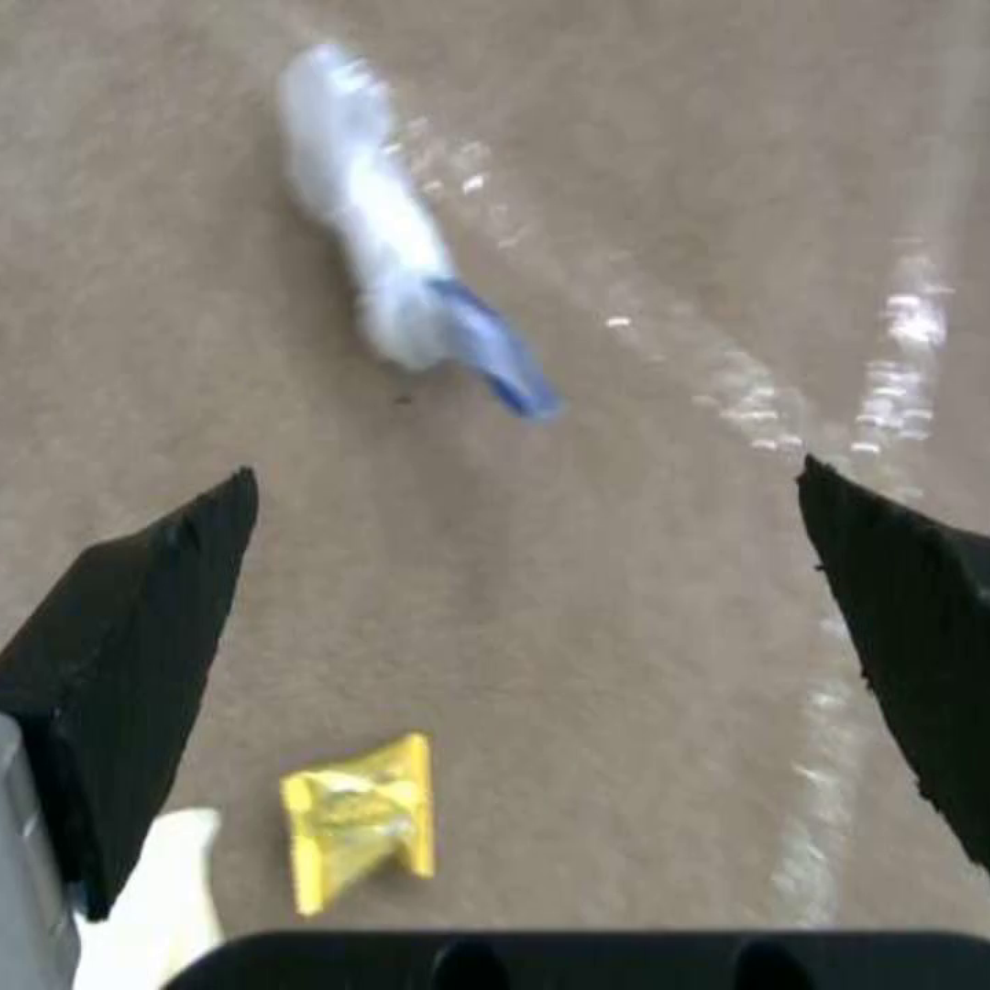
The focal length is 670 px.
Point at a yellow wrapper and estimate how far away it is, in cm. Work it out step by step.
Pixel: (359, 820)
Edge pixels: (290, 847), (432, 802)
Size in the image = √((432 - 290)² + (847 - 802)²) = 149 px
Real size ≈ 7.5 cm
Depth = focal length × real size / size in the image = 670 × 7.5 / 149 = 33.7 cm
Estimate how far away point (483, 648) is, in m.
0.394
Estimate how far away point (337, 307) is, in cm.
39.8
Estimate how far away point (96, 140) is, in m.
0.374
